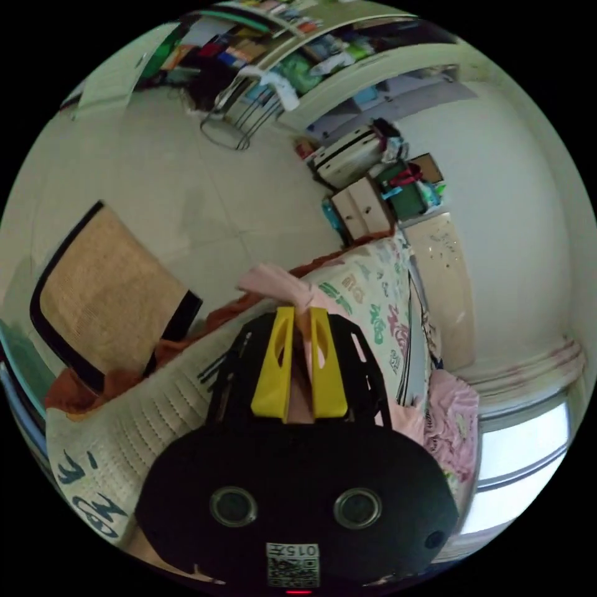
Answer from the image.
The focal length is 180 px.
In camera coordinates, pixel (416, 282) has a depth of 83.8 inches.
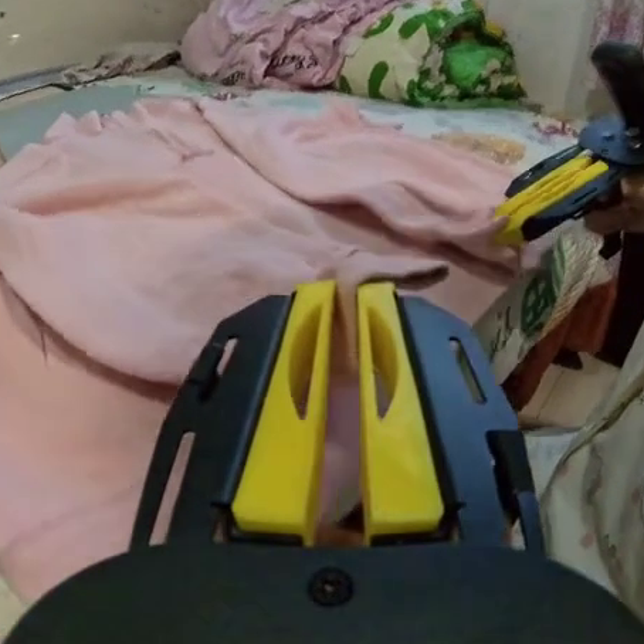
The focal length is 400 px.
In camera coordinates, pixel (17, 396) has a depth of 10.8 inches.
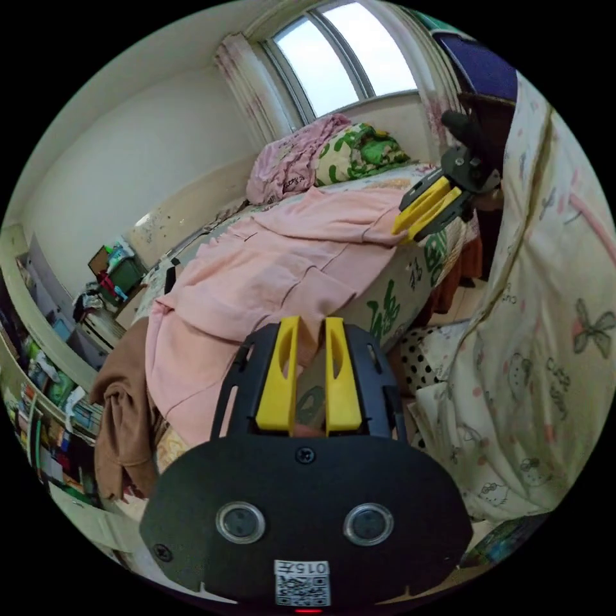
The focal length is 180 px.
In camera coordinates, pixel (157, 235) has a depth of 83.5 inches.
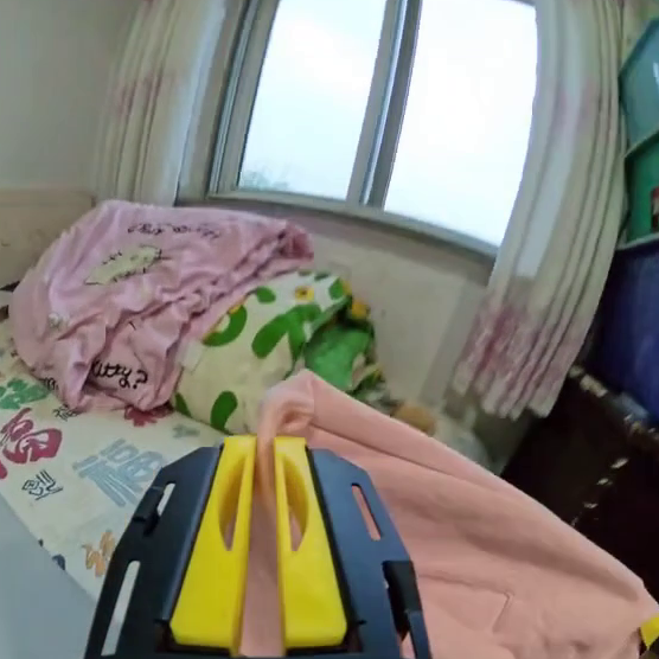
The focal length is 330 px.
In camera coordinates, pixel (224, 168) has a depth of 94.4 inches.
